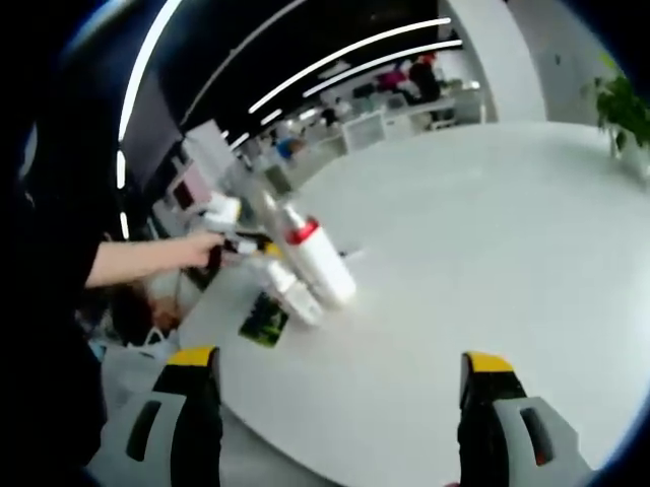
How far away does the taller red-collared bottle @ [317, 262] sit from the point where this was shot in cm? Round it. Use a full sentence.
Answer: The taller red-collared bottle @ [317, 262] is at a depth of 25 cm.
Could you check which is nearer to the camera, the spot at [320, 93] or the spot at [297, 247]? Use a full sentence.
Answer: Between the spot at [320, 93] and the spot at [297, 247], the one more in the foreground is the spot at [297, 247].
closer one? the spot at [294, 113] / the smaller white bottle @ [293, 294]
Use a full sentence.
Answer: In the comparison between the spot at [294, 113] and the smaller white bottle @ [293, 294], the closer to the camera is the smaller white bottle @ [293, 294].
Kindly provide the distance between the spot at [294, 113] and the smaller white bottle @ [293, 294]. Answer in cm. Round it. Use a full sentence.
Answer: A straight line from the spot at [294, 113] to the smaller white bottle @ [293, 294] would be 533 cm long.
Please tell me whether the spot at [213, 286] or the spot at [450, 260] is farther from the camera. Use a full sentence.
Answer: Measured from the camera, the farther of the spot at [213, 286] and the spot at [450, 260] is the spot at [213, 286].
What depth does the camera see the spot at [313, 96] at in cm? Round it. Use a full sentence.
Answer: From the viewpoint of this photo, the spot at [313, 96] is 405 cm away.
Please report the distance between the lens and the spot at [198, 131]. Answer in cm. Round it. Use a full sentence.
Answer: The distance between the lens and the spot at [198, 131] is 308 cm.
